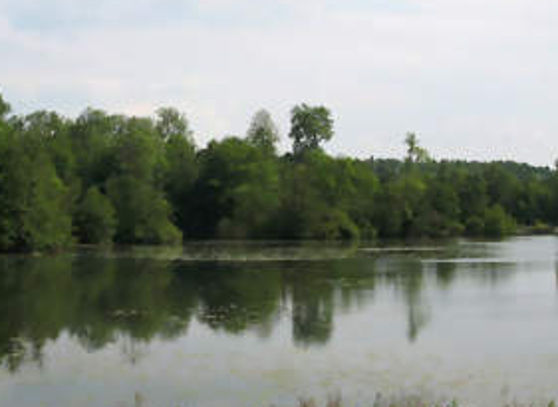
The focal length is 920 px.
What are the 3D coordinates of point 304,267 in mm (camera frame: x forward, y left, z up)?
(50483, -1355, -3433)

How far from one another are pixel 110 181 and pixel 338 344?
56929mm

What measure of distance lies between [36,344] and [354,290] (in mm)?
15883

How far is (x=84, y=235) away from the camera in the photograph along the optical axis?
7394 centimetres

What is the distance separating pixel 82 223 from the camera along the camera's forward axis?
2914 inches

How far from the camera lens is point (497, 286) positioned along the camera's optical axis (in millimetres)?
39889

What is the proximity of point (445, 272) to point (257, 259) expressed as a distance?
14287mm

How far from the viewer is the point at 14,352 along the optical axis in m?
23.5

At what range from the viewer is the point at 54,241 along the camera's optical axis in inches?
2652

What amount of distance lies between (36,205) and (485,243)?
3701 centimetres

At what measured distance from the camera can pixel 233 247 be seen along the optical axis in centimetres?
7133

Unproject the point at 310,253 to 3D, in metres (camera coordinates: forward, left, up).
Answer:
(62.89, -2.09, -3.34)

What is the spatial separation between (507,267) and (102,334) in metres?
29.9

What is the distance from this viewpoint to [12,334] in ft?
87.5

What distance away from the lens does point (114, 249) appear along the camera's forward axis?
2793 inches

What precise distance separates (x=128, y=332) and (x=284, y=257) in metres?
32.3

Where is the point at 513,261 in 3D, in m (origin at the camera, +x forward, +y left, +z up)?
(55.53, -13.65, -3.35)

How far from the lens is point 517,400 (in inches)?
702
